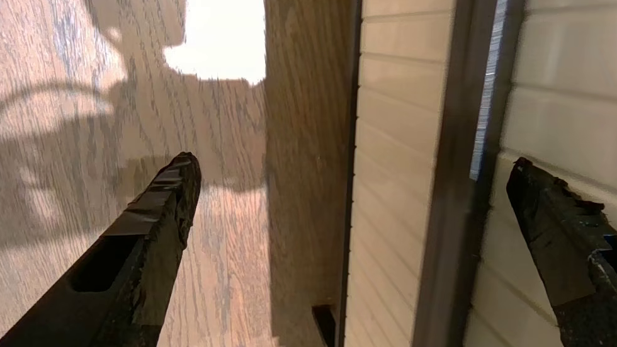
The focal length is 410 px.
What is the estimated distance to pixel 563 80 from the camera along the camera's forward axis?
0.112 meters

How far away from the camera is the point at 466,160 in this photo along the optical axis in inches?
5.42

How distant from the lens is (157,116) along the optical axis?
366 millimetres

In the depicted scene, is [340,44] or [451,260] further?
[340,44]

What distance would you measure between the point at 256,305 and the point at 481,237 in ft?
1.130

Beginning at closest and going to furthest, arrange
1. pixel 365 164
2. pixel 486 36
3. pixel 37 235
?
pixel 486 36
pixel 365 164
pixel 37 235

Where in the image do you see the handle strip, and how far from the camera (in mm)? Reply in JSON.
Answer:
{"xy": [456, 174], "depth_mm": 143}

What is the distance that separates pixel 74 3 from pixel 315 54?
0.658 feet

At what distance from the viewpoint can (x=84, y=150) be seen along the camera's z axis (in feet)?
1.181

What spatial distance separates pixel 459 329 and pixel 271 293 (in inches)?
12.23

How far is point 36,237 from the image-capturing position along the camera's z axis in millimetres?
370

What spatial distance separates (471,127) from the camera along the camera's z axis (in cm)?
13.4

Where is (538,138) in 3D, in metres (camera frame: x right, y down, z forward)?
(0.070, -0.011, 0.121)

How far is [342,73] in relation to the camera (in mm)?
391

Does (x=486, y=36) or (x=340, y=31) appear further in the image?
(x=340, y=31)

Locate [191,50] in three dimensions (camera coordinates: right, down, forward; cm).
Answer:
(-10.1, -10.6, 35.7)

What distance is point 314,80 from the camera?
0.387 metres

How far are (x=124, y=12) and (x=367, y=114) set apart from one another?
224 mm
